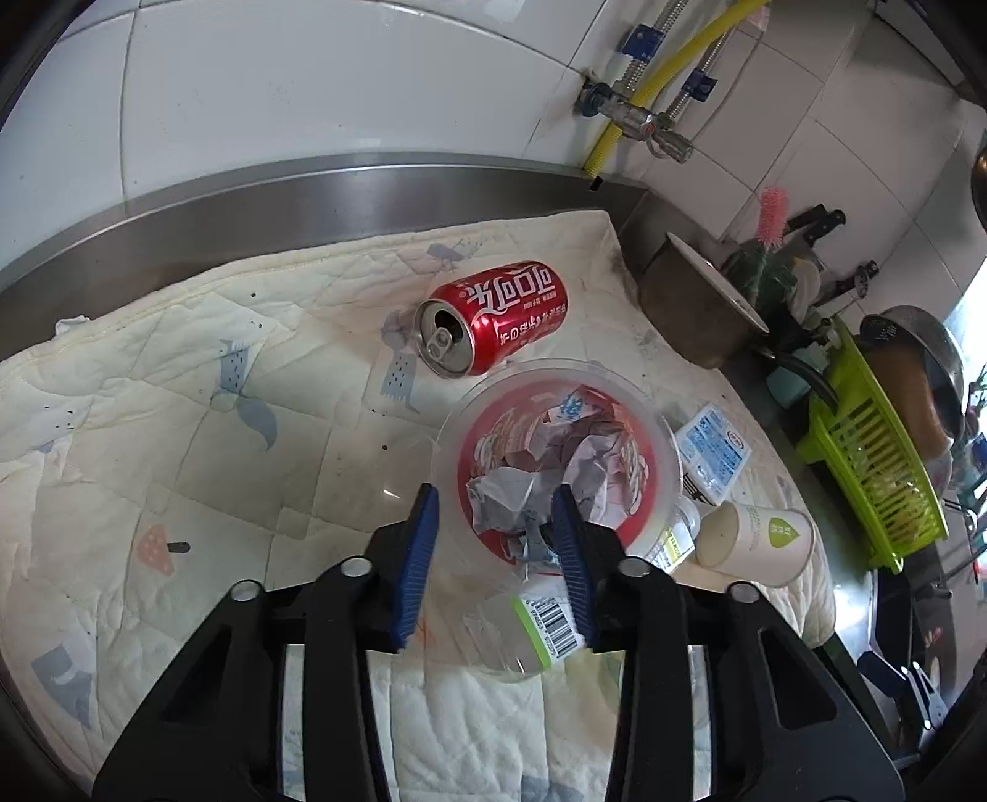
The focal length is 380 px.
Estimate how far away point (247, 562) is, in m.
0.14
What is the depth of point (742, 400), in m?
0.45
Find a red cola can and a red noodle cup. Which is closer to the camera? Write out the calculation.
Red cola can: at (494, 315), depth ≈ 22.8 cm
Red noodle cup: at (556, 451), depth ≈ 13.8 cm
Depths: 13.8 < 22.8
Closer to the camera: red noodle cup
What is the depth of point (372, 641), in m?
0.06
